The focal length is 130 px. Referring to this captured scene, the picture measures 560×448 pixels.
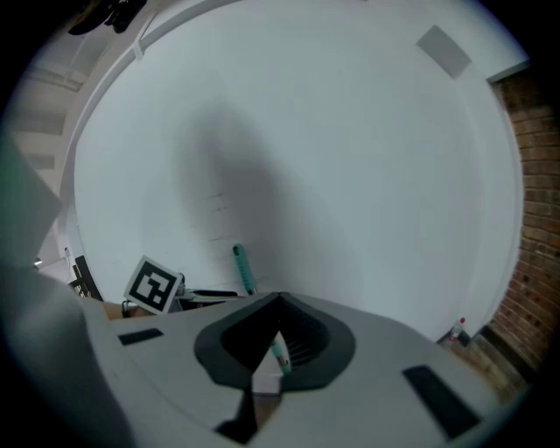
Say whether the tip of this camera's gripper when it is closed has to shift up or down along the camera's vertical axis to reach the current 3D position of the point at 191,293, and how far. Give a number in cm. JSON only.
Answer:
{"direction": "down", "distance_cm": 5.8}

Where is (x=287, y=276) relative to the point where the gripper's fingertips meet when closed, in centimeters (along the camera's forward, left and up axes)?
(17.6, -2.1, -6.6)

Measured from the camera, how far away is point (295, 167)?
24.5 cm

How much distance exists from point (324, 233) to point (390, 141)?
264 mm

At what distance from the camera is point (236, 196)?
0.262m

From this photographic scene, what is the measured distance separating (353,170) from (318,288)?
0.269 m

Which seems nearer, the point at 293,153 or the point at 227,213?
the point at 293,153

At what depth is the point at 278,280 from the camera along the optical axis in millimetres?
286

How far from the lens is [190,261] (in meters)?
0.296

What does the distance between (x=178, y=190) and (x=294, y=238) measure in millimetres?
298

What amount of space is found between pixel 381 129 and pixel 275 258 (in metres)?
0.379

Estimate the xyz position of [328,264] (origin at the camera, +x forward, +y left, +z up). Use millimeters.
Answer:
(272, -103, -90)

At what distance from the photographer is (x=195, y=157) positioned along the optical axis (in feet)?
0.830

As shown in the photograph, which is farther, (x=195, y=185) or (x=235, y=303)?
(x=195, y=185)

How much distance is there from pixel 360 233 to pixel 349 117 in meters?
0.250

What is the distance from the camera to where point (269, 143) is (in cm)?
24.0

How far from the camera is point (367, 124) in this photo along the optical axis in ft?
0.711

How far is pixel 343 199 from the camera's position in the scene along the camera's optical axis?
0.249 metres

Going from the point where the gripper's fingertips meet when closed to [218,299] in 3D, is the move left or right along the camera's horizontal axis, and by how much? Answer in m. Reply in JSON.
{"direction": "left", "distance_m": 0.092}

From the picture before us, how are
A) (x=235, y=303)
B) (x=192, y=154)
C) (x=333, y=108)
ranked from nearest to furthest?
(x=235, y=303)
(x=333, y=108)
(x=192, y=154)

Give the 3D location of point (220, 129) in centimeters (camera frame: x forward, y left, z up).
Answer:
(23.9, 13.4, 20.6)

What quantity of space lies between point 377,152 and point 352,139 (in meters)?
0.064

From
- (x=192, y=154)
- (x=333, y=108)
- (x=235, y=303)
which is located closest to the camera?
(x=235, y=303)

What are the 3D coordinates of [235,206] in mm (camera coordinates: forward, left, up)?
(265, 94, 36)

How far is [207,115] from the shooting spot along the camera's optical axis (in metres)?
0.234

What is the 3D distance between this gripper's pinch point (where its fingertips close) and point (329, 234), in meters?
0.190
